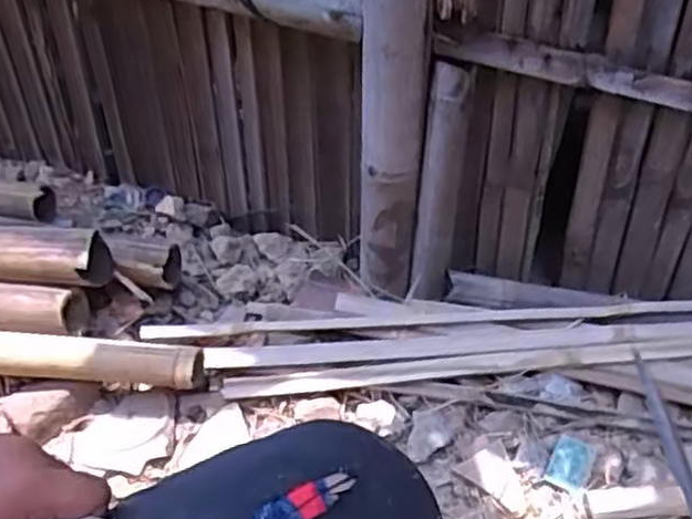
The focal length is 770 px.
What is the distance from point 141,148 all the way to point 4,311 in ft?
1.22

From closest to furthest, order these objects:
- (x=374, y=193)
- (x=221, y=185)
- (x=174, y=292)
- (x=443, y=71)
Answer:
1. (x=443, y=71)
2. (x=374, y=193)
3. (x=174, y=292)
4. (x=221, y=185)

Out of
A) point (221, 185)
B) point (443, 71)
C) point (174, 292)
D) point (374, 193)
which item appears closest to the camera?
point (443, 71)

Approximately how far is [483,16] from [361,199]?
275mm

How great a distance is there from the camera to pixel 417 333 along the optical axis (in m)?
0.97

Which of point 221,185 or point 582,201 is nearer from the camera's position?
point 582,201

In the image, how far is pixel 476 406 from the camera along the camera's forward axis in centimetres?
93.4

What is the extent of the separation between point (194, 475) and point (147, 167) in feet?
2.87

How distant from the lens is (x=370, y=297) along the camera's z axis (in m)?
1.01

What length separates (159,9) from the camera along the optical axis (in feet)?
3.19

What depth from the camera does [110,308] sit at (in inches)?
40.85

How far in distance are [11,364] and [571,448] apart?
669mm

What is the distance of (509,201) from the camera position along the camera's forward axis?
1.00m

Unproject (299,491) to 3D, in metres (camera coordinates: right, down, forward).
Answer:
(-0.025, 0.126, 0.417)

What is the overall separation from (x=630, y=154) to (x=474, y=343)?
0.30 meters

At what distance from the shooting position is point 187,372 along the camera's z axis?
89.4 cm

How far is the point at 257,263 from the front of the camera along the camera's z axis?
1.12 metres

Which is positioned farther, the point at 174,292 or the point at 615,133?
the point at 174,292

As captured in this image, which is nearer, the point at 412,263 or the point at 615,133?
the point at 615,133

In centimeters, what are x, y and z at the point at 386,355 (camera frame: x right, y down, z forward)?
(5.3, 12.1, 95.8)

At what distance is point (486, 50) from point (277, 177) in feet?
1.25

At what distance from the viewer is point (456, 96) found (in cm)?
86.9

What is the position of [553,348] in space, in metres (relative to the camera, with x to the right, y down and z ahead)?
(0.263, 0.112, 0.952)
